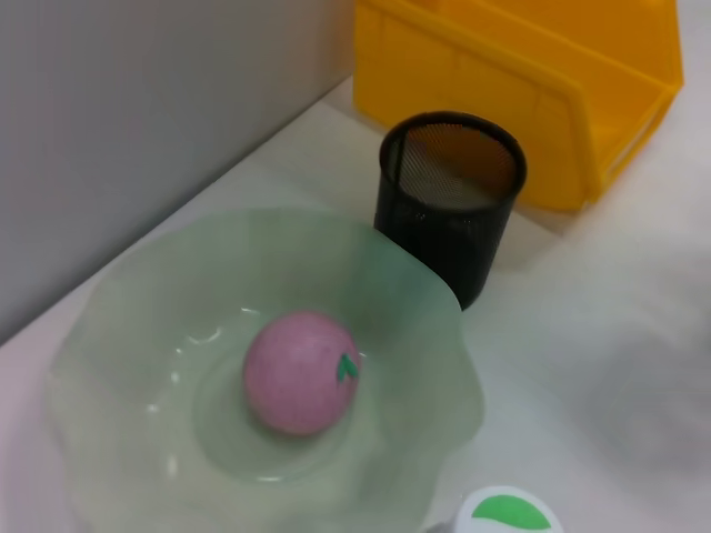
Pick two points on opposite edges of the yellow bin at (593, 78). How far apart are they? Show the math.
Actual span: about 23.4 cm
Edges: (357, 105), (669, 105)
Apparent span = 669 - 357 = 312 px
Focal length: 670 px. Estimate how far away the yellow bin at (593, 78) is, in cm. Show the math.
Depth = focal length * actual span / apparent span = 670 * 23.4 / 312 = 50.2 cm
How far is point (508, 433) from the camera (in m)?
0.40
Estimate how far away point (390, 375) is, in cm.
40.2
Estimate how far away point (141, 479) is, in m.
0.36
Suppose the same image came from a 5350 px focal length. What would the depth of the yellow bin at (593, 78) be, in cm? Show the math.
Depth = focal length * actual span / apparent span = 5350 * 23.4 / 312 = 401.2 cm
